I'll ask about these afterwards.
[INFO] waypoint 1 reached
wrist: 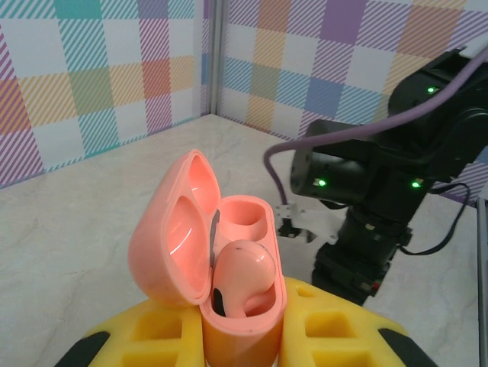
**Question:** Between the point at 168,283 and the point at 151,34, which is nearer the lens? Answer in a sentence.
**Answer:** Between the point at 151,34 and the point at 168,283, the one that comes first in depth is the point at 168,283.

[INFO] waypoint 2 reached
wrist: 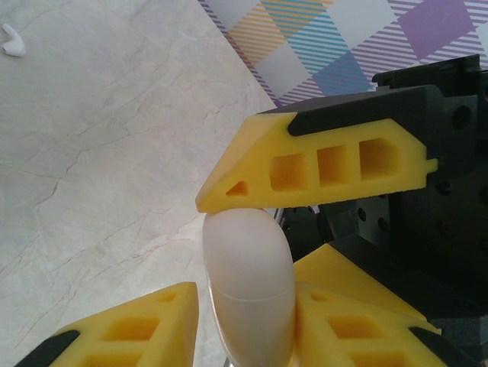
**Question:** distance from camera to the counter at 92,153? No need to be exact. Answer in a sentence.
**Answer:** Looking through the camera, the counter at 92,153 is about 0.29 m away.

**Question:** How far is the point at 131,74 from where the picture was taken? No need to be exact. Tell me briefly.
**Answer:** The depth of the point at 131,74 is 0.36 m.

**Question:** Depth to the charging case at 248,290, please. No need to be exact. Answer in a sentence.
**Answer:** In camera coordinates, the charging case at 248,290 has a depth of 0.07 m.

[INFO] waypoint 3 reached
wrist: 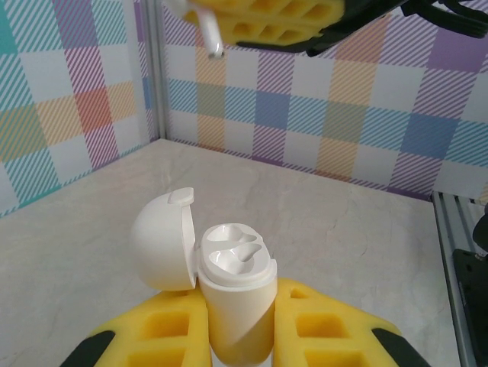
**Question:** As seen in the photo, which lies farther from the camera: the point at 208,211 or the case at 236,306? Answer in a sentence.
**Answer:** Of the point at 208,211 and the case at 236,306, the camera is farther from the point at 208,211.

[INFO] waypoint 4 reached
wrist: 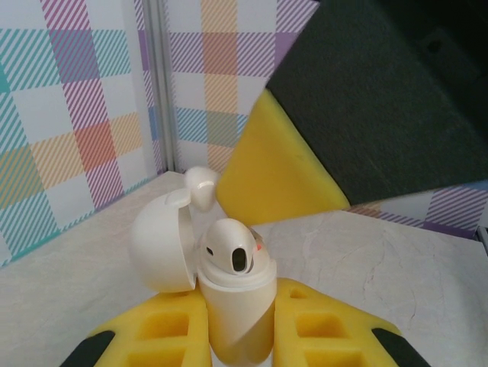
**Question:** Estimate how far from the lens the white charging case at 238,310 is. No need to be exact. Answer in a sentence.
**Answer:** The camera sees the white charging case at 238,310 at a depth of 0.07 m.

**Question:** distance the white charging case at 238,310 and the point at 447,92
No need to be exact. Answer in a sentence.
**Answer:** The point at 447,92 lies at a distance from the white charging case at 238,310 of about 0.06 m.

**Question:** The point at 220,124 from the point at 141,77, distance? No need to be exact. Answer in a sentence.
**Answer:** Taking depth into account, the point at 220,124 and the point at 141,77 are 0.22 m apart.

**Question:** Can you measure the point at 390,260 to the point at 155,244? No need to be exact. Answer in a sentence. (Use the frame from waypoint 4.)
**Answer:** The straight-line distance between the point at 390,260 and the point at 155,244 is 0.51 m.

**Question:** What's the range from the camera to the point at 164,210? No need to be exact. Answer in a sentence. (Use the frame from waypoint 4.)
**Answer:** Relative to the camera, the point at 164,210 sits at a depth of 0.07 m.

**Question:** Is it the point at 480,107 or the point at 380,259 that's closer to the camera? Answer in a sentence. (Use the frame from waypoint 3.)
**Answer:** Between the point at 480,107 and the point at 380,259, the one more in the foreground is the point at 380,259.

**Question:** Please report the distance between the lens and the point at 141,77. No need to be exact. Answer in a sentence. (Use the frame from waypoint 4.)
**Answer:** The distance from the camera to the point at 141,77 comes out to 0.71 m.

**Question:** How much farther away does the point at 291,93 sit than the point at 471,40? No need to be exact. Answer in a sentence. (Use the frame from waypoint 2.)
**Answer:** The front-to-back separation from the point at 471,40 back to the point at 291,93 is 0.15 m.

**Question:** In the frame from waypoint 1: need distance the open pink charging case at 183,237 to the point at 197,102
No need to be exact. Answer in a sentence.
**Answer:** Going straight from the open pink charging case at 183,237 to the point at 197,102 covers 0.88 m.

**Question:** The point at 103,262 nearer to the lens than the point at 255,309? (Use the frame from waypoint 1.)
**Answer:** no

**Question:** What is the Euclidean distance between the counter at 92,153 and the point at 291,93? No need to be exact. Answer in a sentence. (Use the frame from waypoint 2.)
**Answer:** Going straight from the counter at 92,153 to the point at 291,93 covers 0.48 m.

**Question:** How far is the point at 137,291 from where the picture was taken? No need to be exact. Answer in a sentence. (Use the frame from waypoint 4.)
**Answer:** The distance from the camera to the point at 137,291 comes out to 0.43 m.

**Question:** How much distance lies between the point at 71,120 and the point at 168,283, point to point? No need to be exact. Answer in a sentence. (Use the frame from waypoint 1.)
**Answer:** The estimated distance from the point at 168,283 to the point at 71,120 is 0.65 m.

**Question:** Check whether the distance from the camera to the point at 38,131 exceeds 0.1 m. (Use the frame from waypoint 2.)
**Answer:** yes

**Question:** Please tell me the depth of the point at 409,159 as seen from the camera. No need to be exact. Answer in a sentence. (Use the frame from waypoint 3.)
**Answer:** The point at 409,159 lies at roughly 0.66 m from the camera.

